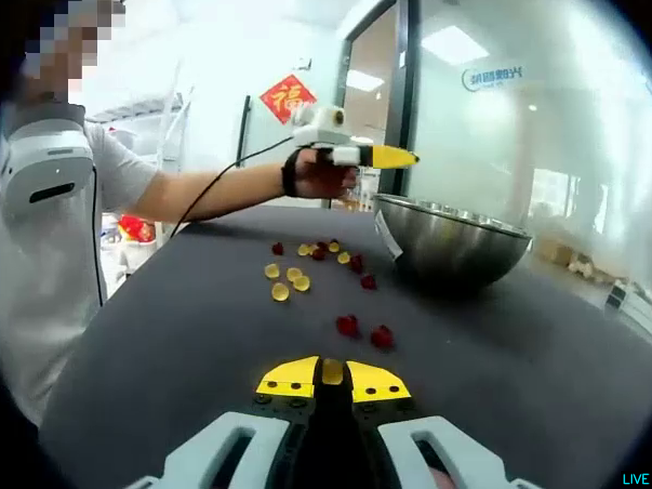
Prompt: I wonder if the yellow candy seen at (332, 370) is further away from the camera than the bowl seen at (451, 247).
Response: No

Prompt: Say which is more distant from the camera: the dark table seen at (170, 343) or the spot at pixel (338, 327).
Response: spot at pixel (338, 327)

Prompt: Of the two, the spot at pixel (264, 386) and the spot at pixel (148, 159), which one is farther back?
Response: spot at pixel (148, 159)

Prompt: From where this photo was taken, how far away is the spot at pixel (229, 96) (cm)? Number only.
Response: 150.5

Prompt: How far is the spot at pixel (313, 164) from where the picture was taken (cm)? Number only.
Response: 32.9

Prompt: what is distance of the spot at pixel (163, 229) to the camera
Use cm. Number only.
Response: 120.5

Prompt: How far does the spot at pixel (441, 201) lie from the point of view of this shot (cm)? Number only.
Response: 72.6

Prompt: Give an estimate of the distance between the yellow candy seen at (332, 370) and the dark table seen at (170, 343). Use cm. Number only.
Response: 9.9

